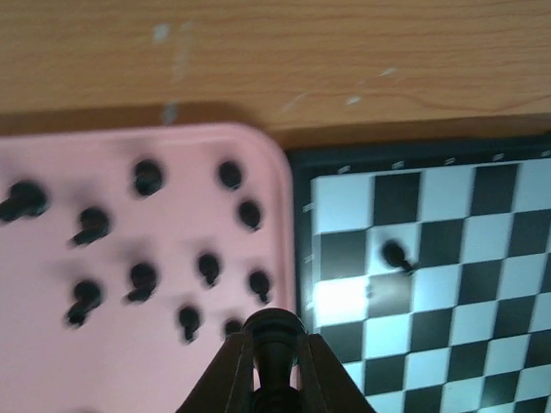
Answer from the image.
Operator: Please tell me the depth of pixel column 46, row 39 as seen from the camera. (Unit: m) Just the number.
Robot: 0.18
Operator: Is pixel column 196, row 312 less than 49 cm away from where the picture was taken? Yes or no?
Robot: yes
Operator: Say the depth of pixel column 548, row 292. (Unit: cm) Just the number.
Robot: 26
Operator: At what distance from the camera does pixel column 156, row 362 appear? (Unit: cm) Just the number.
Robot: 24
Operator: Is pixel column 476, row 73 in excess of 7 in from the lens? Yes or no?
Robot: yes
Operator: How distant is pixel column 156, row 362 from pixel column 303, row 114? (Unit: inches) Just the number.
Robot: 7
